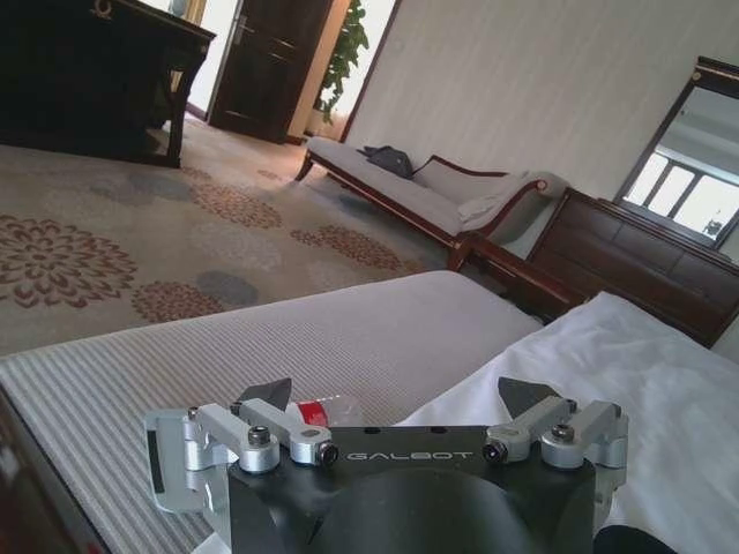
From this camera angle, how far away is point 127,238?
1.780 metres

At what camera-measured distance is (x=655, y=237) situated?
2.693 meters

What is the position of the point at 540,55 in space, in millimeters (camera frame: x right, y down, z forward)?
(1240, -1675, 3339)

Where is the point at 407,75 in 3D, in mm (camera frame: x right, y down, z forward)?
(296, -1783, 3902)

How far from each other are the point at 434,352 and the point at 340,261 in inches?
62.23

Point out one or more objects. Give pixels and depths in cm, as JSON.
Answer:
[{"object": "small red-labelled bottle", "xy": [318, 409], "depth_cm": 56.6}]

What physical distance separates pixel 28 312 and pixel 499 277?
2.865 m

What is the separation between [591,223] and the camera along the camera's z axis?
2.867 m

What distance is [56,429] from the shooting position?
0.471 meters

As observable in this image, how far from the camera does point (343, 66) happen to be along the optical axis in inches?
197.48

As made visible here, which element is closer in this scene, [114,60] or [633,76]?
[114,60]

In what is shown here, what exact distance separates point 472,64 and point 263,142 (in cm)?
208.6

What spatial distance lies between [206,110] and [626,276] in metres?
3.664

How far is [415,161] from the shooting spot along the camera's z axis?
154.78 inches

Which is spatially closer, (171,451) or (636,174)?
(171,451)

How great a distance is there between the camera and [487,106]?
3.571 m

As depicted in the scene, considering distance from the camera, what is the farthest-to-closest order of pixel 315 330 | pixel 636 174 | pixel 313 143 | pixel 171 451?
pixel 313 143
pixel 636 174
pixel 315 330
pixel 171 451

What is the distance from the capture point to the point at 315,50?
175.64 inches
